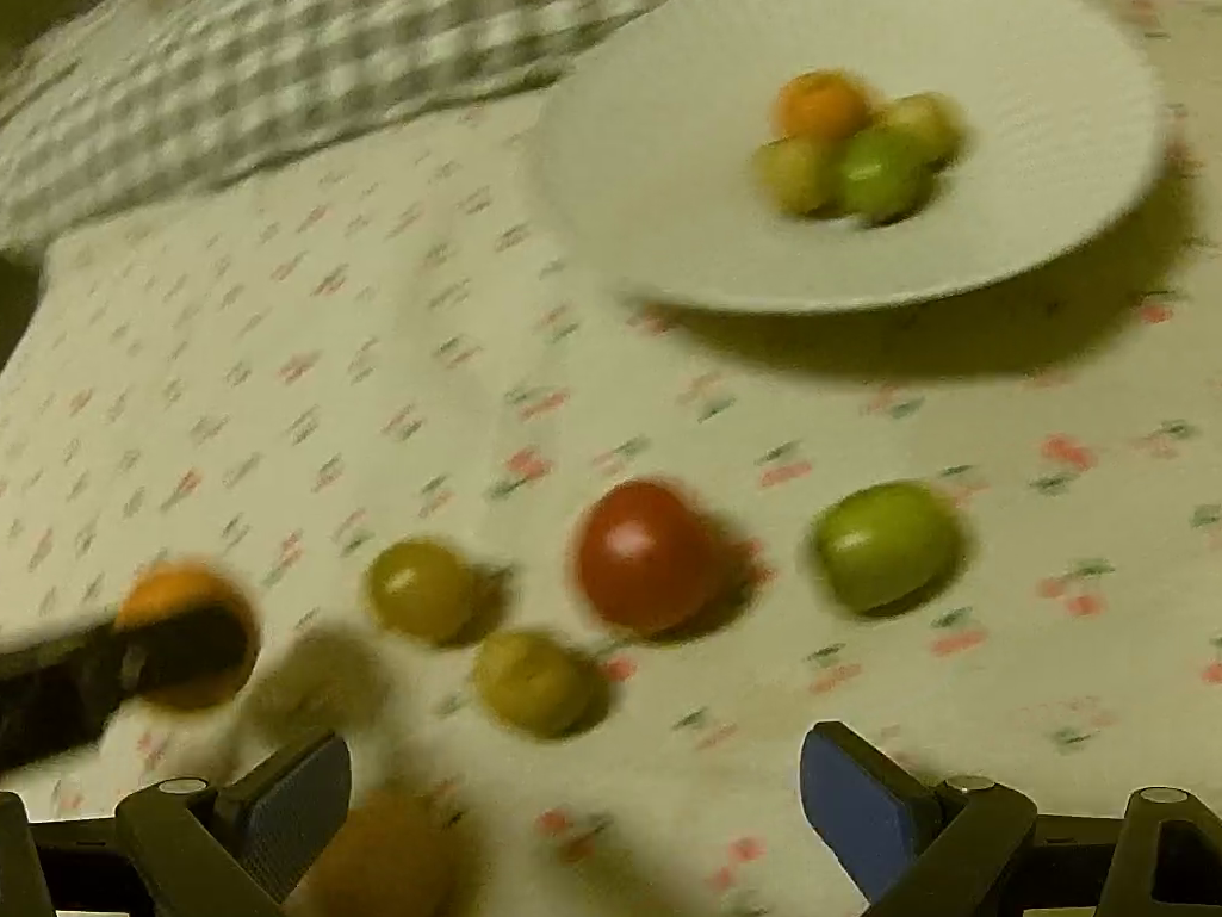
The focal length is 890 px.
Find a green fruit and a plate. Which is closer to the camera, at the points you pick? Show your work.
Green fruit: at (884, 544), depth ≈ 19.0 cm
Plate: at (645, 140), depth ≈ 30.0 cm
Comparison: 19.0 < 30.0
Answer: green fruit
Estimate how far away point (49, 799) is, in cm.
26.9
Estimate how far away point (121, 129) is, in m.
0.47
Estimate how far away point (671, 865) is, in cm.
18.9
